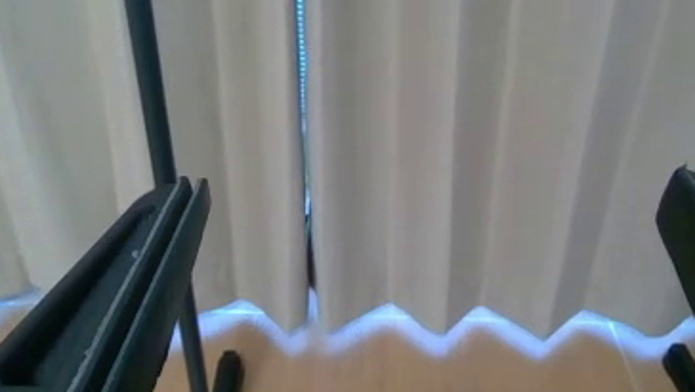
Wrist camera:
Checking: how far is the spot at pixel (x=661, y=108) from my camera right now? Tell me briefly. In camera coordinates, the spot at pixel (x=661, y=108) has a depth of 83.7cm.
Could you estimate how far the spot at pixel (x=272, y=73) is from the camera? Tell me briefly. Along the camera's viewing axis, the spot at pixel (x=272, y=73) is 82.4cm out.
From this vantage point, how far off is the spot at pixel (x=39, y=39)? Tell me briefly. The estimated depth of the spot at pixel (x=39, y=39) from the camera is 85.5cm.
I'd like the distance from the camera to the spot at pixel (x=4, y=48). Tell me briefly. The camera is separated from the spot at pixel (x=4, y=48) by 85.2cm.
